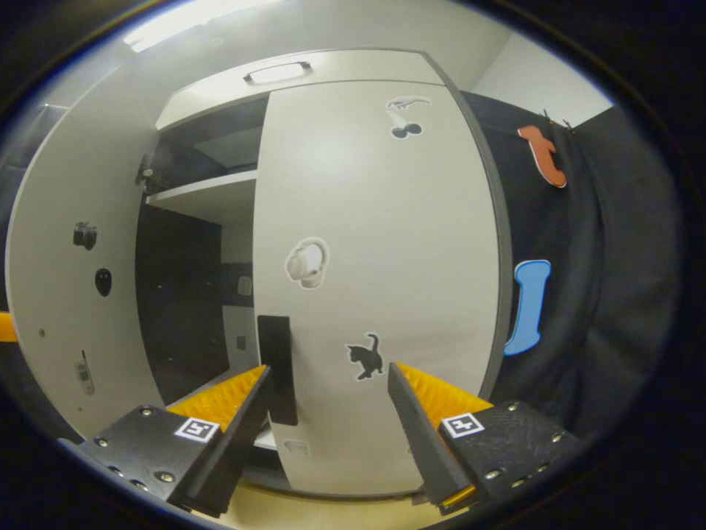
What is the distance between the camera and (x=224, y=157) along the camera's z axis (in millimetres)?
460

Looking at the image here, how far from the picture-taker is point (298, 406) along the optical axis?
0.215 m

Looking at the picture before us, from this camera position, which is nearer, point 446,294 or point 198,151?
point 446,294

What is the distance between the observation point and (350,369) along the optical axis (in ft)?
0.702

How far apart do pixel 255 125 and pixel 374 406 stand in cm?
51.3

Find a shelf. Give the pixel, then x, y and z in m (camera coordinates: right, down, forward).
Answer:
[209,195], at (-0.225, -0.129, 0.309)

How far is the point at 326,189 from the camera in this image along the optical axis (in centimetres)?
22.1

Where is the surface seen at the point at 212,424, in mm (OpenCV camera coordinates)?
(-53, 72, 60)

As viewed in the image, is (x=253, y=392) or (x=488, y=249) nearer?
(x=253, y=392)

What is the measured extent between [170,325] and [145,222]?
22.3 cm

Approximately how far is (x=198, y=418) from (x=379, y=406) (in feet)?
0.653

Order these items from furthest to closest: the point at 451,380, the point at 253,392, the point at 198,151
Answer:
the point at 198,151
the point at 451,380
the point at 253,392

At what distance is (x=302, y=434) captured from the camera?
214 mm

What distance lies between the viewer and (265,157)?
0.744 feet

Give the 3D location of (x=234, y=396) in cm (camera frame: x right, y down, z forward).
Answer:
(-5.9, 7.8, 9.3)

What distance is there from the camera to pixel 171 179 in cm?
31.9

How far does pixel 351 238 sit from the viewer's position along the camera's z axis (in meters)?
0.218

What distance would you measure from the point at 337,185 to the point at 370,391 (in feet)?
0.787
